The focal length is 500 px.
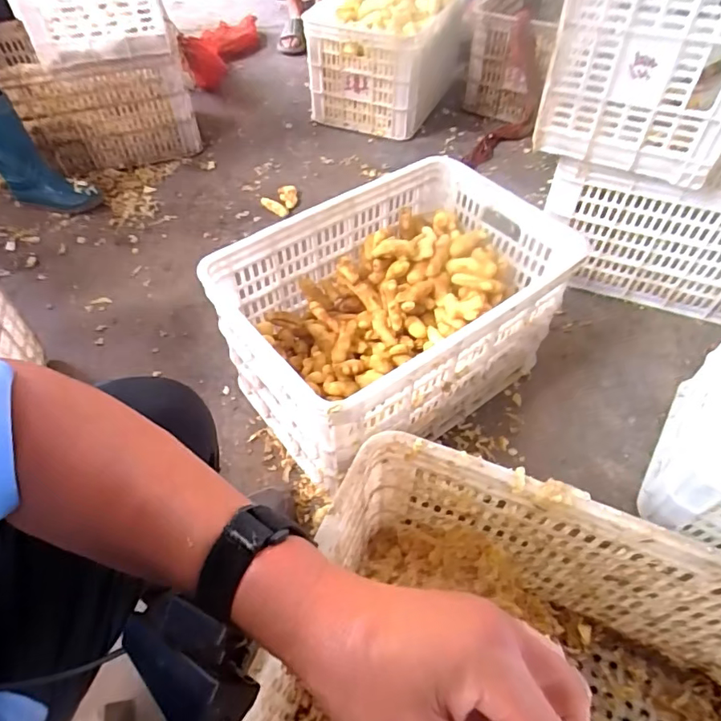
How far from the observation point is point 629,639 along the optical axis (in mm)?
666

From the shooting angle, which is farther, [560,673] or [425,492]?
[425,492]

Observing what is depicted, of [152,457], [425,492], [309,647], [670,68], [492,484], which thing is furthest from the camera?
[670,68]

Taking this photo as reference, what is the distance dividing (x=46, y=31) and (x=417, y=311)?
104.5 cm

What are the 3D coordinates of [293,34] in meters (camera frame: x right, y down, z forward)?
(-0.260, -1.265, 1.933)

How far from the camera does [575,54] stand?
2.530ft

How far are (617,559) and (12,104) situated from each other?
1.548m

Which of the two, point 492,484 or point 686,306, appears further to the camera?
point 686,306

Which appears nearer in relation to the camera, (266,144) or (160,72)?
(160,72)

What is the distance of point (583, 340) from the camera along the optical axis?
40.70 inches

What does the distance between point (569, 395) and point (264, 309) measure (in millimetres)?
601

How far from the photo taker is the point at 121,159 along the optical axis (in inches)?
54.96

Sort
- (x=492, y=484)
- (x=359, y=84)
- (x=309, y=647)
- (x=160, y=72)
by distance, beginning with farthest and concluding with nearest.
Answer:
(x=359, y=84) → (x=160, y=72) → (x=492, y=484) → (x=309, y=647)

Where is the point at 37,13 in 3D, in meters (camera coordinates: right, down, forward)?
(-0.697, -0.749, 1.073)

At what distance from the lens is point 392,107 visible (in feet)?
4.799

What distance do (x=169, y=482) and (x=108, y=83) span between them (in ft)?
4.659

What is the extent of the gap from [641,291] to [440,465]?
768 mm

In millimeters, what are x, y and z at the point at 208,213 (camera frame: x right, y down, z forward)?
(-404, -391, 1320)

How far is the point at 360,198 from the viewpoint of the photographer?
873 mm

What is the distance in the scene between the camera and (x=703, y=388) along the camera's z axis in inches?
34.94

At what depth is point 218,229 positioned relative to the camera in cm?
128.7

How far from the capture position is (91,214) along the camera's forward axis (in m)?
1.293

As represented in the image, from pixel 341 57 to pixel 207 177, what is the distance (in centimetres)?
53.0
